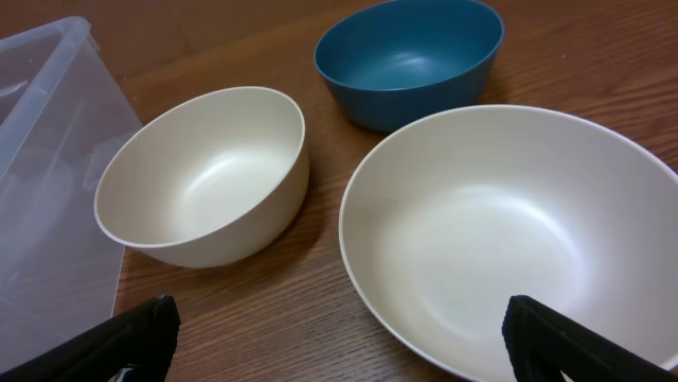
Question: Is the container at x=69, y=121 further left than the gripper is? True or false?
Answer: true

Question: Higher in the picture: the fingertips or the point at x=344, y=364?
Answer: The fingertips are higher in the picture.

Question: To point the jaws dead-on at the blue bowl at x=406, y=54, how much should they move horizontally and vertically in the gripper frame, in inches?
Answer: Move the gripper 3.0 in right and 1.9 in up.

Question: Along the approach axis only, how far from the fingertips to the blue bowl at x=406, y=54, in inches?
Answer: The blue bowl at x=406, y=54: 13.4 in.

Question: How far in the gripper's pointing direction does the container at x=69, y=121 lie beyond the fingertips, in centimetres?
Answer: 18.8 cm forward.

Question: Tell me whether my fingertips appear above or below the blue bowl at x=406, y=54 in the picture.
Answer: The fingertips appear below the blue bowl at x=406, y=54 in the picture.

